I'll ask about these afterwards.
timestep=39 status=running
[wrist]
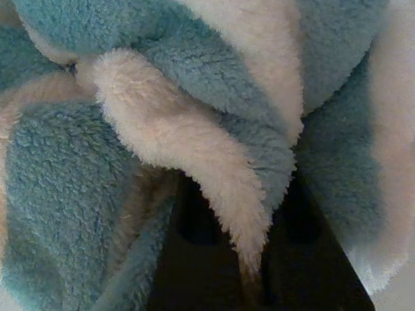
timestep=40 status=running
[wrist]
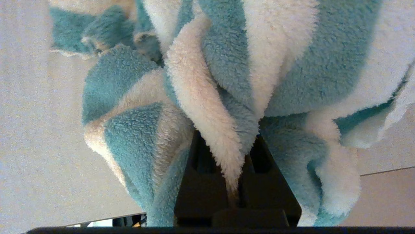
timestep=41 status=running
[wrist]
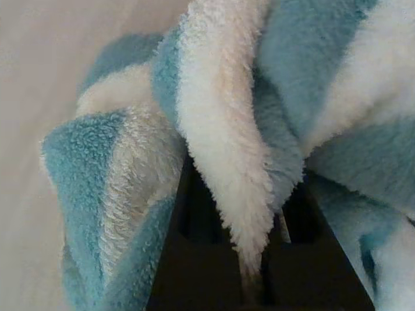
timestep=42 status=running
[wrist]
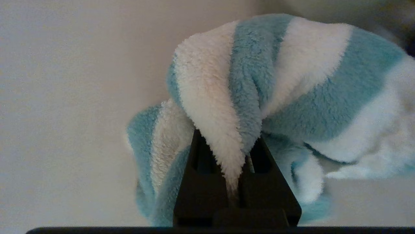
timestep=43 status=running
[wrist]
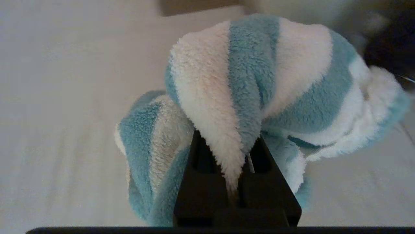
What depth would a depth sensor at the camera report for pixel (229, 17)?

approx. 313 millimetres

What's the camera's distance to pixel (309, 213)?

approx. 223 millimetres

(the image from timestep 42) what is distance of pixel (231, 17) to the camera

approx. 245 millimetres

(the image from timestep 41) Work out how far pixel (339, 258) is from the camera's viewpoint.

approx. 78 millimetres

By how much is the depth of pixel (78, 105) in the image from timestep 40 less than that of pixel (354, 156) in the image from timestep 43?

64 millimetres

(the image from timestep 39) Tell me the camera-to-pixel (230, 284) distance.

approx. 71 millimetres

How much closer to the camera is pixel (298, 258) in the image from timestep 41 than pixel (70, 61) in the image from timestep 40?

95 millimetres

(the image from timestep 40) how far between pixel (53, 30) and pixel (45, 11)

approx. 15 millimetres

